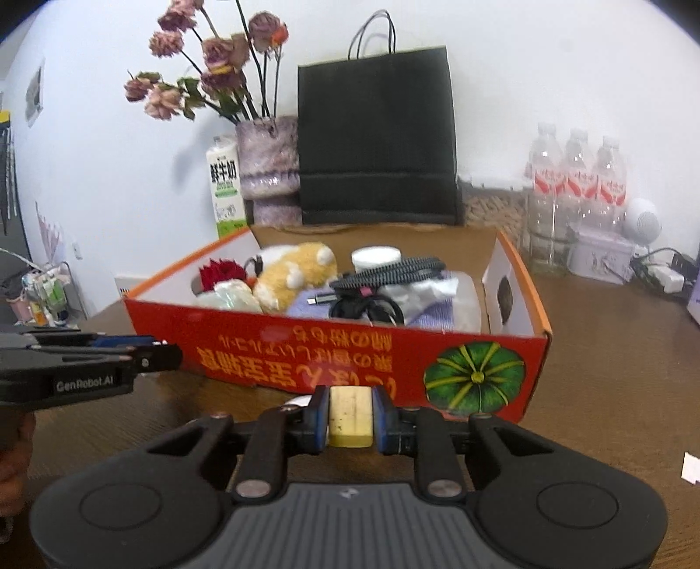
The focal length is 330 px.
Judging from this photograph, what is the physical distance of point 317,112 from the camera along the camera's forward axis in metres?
0.454

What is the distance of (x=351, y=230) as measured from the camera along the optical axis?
15.45 inches

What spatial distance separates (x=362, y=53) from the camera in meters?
0.463

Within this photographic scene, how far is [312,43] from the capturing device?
1.564ft

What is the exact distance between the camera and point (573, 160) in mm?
401

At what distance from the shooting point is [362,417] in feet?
0.363

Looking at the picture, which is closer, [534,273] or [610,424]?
[610,424]

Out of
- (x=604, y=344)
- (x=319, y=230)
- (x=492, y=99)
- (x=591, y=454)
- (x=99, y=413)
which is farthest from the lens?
(x=492, y=99)

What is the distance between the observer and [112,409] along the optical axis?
0.714 feet

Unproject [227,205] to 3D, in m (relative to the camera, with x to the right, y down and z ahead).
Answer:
(-0.253, -0.226, 0.612)

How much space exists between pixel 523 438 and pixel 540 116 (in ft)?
1.904

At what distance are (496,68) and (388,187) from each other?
12.16 inches

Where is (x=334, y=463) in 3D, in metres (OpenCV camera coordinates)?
(-0.010, 0.087, 0.178)

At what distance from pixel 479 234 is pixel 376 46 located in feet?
1.410

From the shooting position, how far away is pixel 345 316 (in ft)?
0.741

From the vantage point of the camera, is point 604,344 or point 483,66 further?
point 483,66

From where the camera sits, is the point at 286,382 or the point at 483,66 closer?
the point at 286,382

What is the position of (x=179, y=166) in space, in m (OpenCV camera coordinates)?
(-0.466, -0.406, 0.730)

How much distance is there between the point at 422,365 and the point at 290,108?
61.6cm

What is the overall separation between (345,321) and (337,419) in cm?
7.5

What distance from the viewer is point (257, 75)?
0.487 m

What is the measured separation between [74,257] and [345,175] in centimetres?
155.9

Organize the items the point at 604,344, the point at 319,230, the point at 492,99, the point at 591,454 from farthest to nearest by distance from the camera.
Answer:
the point at 492,99 → the point at 319,230 → the point at 604,344 → the point at 591,454
